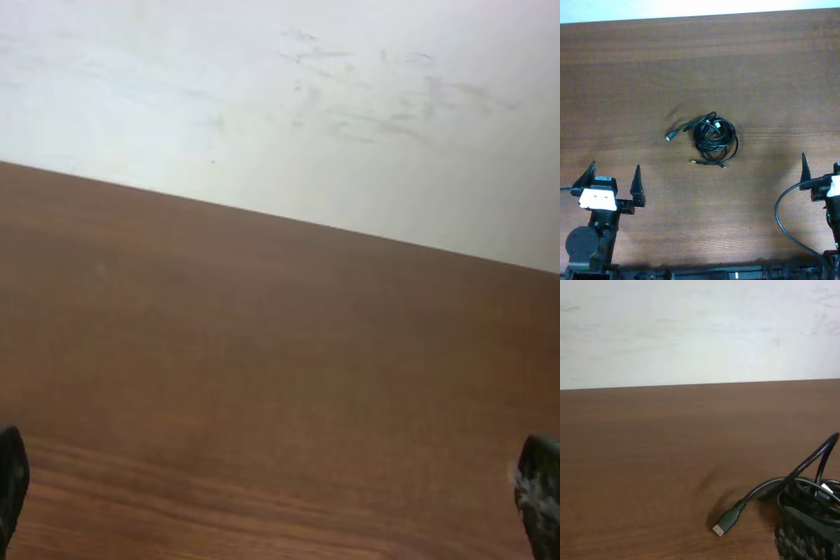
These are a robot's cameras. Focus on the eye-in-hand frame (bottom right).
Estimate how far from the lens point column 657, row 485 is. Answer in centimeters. 35.5 cm
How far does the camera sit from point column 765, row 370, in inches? 27.9 in
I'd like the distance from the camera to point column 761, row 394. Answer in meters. 0.654 m
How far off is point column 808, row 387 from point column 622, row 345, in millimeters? 451 mm
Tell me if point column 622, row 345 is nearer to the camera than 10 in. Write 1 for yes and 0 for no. 0
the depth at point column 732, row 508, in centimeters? 31.0 cm
